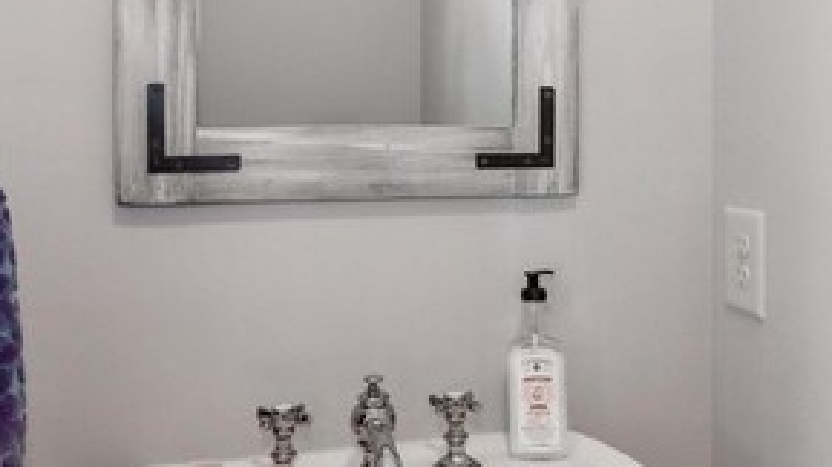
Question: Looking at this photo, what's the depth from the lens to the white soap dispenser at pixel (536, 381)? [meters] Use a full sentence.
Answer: The distance between the camera and the white soap dispenser at pixel (536, 381) comes out to 1.068 meters.

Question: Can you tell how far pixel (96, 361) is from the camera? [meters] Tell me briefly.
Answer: Pixel (96, 361) appears at a camera distance of 1.021 meters.

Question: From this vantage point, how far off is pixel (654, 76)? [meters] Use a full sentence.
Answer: Seen from the camera, pixel (654, 76) lies at a depth of 1.172 meters.

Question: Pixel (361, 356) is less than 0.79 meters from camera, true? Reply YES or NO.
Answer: NO

